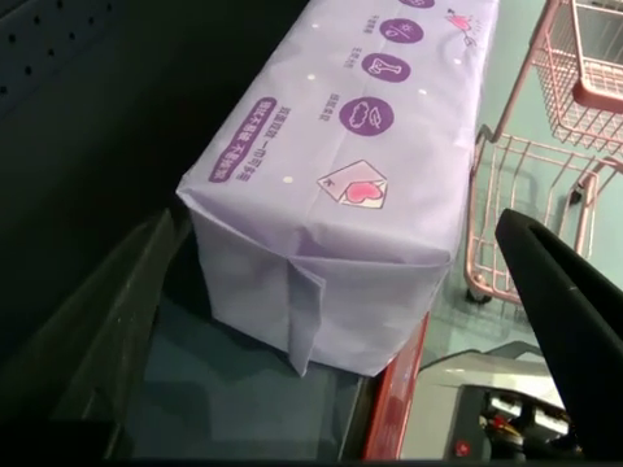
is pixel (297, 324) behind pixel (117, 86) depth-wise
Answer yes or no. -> No
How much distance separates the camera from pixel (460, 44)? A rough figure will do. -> 20 cm
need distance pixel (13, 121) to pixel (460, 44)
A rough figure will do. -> 30 cm
